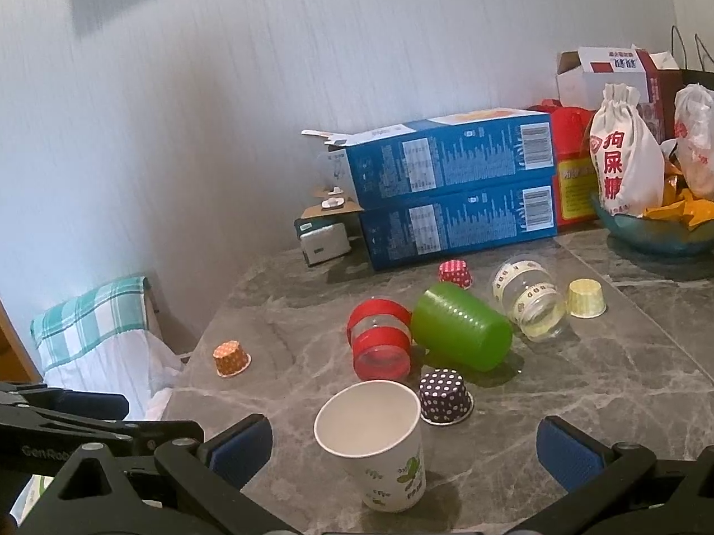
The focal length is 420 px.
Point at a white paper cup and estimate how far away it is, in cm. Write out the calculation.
Position in the image: (371, 427)
Endpoints: (325, 450), (422, 443)
Apparent size = sqrt((422 - 325)**2 + (450 - 443)**2) = 97 px
Physical size ~ 6.3 cm
Distance from the camera = focal length * physical size / apparent size = 420 * 6.3 / 97 = 27.3 cm
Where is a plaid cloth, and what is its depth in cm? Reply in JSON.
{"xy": [75, 326], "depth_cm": 79.7}
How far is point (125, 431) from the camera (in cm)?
14.7
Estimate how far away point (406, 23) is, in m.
0.682
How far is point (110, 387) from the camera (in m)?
0.819
